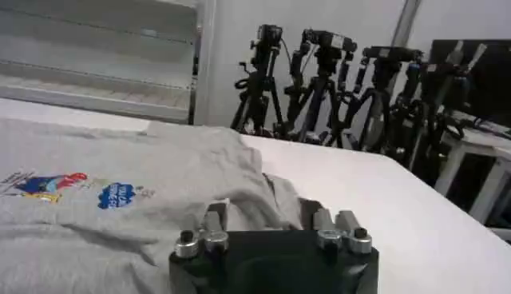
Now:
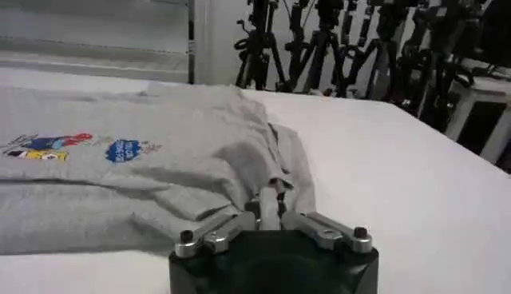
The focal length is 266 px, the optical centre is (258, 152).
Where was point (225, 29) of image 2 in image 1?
[227, 69]
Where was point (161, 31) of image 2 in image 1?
[165, 67]
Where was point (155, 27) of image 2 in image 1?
[159, 63]
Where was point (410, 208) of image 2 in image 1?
out of view
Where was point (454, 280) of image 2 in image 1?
out of view
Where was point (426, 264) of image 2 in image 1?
out of view
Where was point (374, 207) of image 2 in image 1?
out of view
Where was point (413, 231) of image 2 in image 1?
out of view
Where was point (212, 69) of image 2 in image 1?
[211, 106]
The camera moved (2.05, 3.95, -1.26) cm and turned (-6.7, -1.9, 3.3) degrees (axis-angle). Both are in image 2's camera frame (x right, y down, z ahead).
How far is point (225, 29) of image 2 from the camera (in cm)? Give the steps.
Match in image 1: (227, 69)
Lens distortion: small
Without the rotation = (227, 69) rotated by (6.7, 1.9, -3.3) degrees = (229, 36)
Shift in y = 36 - 29 = 7 px, too small to triangulate
Depth ~ 136.6 cm
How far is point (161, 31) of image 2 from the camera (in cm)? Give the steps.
Match in image 1: (165, 67)
Lens distortion: small
Without the rotation = (165, 67) rotated by (6.7, 1.9, -3.3) degrees = (165, 38)
Shift in y = 38 - 31 = 7 px, too small to triangulate
Depth ~ 119.2 cm
